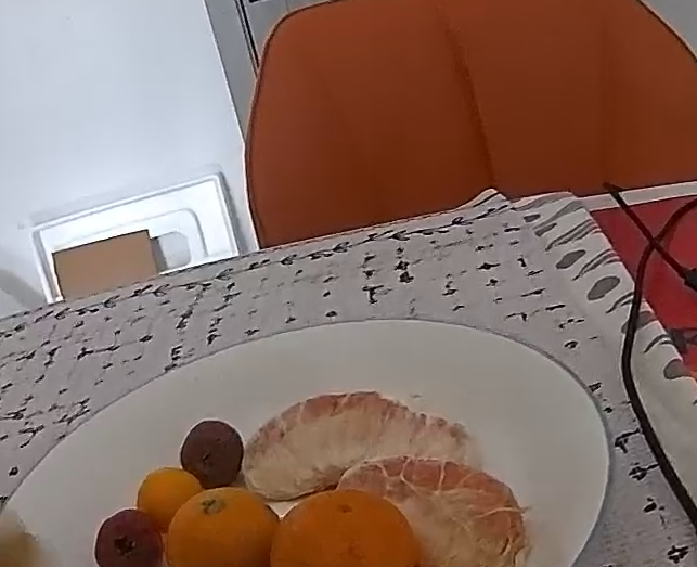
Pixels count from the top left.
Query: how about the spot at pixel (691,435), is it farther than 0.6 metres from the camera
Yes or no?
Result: no
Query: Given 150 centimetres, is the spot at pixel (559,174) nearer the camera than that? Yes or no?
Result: yes
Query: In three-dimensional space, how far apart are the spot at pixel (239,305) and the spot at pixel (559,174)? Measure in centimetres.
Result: It comes to 44.5 centimetres.
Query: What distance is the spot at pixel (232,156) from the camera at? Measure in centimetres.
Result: About 173.3 centimetres.
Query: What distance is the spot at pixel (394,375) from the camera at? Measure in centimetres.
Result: 30.7 centimetres.
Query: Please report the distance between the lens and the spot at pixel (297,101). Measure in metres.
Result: I'd say 0.738 metres.
